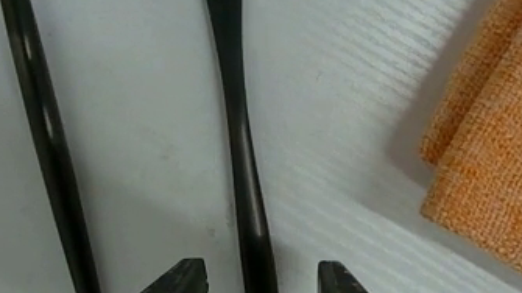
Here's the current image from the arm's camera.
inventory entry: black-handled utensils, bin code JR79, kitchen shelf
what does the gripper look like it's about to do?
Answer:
it looks like it's about to grab the black handle between its fingers.
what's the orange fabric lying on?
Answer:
it's lying on a white surface.
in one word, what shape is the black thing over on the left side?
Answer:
rod
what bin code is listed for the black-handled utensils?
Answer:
the bin code listed is JR79.
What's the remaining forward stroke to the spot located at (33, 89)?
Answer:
I'd say 3.3 cm.
